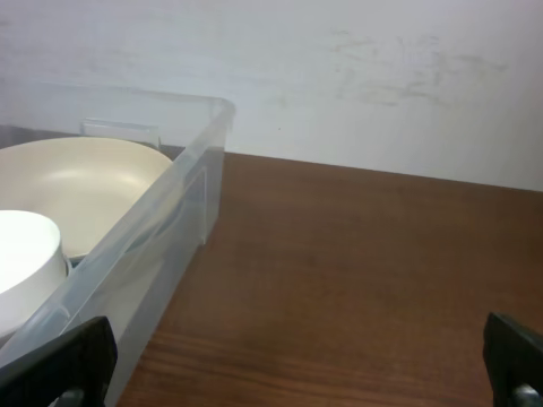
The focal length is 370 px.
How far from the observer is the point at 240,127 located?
2.026ft

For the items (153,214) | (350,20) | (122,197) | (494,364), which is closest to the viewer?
(494,364)

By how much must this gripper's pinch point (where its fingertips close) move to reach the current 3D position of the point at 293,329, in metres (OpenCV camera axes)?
(0.014, 0.073, 0.218)

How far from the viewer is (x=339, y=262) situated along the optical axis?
0.392 meters

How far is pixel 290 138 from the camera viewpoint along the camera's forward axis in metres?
0.612

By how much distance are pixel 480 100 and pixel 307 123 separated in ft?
0.860

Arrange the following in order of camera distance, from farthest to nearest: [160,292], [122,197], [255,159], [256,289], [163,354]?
[255,159] → [122,197] → [256,289] → [160,292] → [163,354]

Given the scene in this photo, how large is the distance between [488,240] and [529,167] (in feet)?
0.689

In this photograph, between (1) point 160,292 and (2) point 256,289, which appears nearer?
(1) point 160,292

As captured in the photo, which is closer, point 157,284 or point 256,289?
point 157,284

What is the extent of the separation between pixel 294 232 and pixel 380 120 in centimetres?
25.5

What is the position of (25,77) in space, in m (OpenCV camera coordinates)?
(-0.415, -0.214, 0.638)

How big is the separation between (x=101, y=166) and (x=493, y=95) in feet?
1.771

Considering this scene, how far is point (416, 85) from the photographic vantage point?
53.4 cm

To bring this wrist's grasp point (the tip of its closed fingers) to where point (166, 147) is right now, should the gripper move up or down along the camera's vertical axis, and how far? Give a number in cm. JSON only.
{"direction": "up", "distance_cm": 9.9}

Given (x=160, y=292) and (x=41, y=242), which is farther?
(x=160, y=292)

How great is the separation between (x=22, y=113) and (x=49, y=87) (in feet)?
0.191

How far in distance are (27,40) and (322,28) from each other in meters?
0.472

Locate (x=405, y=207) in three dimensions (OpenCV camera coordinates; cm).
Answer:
(18.9, 0.6, 50.8)

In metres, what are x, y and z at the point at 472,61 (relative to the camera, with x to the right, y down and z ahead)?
(0.286, -0.202, 0.503)

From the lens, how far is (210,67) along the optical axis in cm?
57.8

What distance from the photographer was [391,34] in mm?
507

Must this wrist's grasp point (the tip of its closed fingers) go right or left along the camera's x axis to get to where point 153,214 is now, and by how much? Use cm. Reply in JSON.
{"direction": "left", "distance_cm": 7.6}

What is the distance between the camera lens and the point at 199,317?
12.59 inches

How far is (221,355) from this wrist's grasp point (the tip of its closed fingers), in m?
0.214

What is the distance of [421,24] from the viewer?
0.494 meters

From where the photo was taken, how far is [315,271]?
379 millimetres
